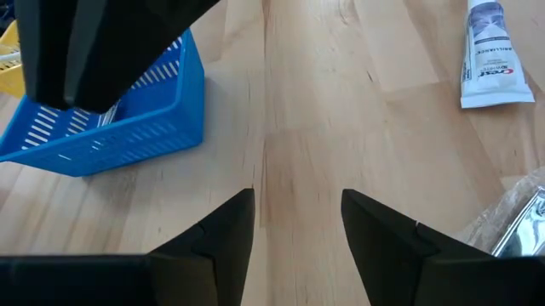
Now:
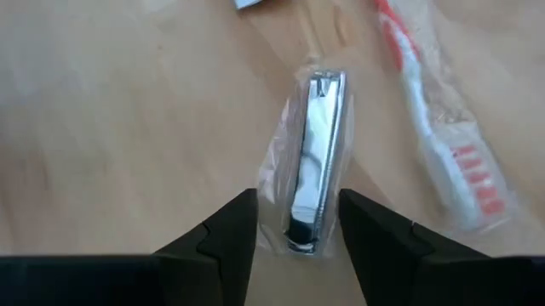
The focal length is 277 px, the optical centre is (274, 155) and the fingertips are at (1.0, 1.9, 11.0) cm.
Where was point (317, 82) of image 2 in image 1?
[542, 200]
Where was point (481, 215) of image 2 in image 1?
out of view
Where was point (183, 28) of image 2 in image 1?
[408, 112]
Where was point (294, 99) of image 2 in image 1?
[503, 202]
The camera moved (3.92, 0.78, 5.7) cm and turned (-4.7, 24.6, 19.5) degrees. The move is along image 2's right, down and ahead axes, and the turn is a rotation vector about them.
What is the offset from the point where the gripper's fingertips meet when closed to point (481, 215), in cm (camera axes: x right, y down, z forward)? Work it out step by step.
Match in image 1: out of view, so can't triangulate
Depth: about 9.9 cm
Right of the camera = (x - centre x) * depth / focal length = (481 - 274) * 9.9 / 277 = 7.4 cm
Down from the camera = (y - centre y) * depth / focal length = (215 - 155) * 9.9 / 277 = 2.1 cm
Offset = (right, down, depth) - fingertips = (7.4, 2.1, 9.9) - (1.0, 1.9, 11.0) = (6.4, 0.2, -1.1) cm
Between the fingers? no
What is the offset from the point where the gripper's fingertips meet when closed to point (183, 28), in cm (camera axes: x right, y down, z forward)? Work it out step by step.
Match in image 1: (408, 112)
Lens distortion: small
Corrected for the turn = (408, 112) rotated by (4.7, -24.6, -19.5) degrees = (260, 73)
Parallax in x = 260 - 183 = 77 px
Pixels from centre = 260 - 274 = -14 px
Depth = (focal length * move right - pixels from centre * move ahead) / parallax = (277 * 3.92 - (-14) * 5.7) / 77 = (1085.84 - (-79.8)) / 77 = 1165.64 / 77 = 15.1 cm
Right of the camera: about -5.1 cm
Down from the camera: about -7.1 cm
Offset = (right, down, depth) - fingertips = (-5.1, -7.1, 15.1) - (1.0, 1.9, 11.0) = (-6.1, -9.0, 4.1) cm
Between the fingers? no
